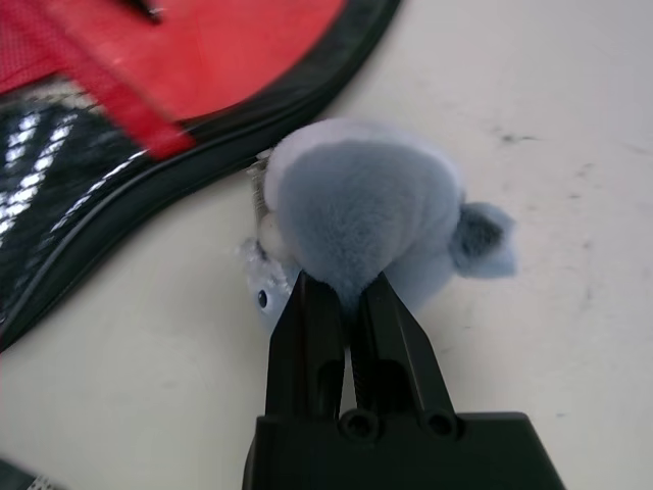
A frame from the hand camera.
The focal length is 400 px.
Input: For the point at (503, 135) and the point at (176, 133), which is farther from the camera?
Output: the point at (503, 135)
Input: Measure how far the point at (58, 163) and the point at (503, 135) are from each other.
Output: 202 mm
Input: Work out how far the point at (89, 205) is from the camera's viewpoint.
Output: 162 mm
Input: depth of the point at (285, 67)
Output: 176 mm
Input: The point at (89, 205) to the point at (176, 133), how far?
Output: 46 mm
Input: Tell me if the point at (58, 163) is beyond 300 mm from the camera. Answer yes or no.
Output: no
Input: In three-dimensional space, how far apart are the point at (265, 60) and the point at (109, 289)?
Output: 120 mm
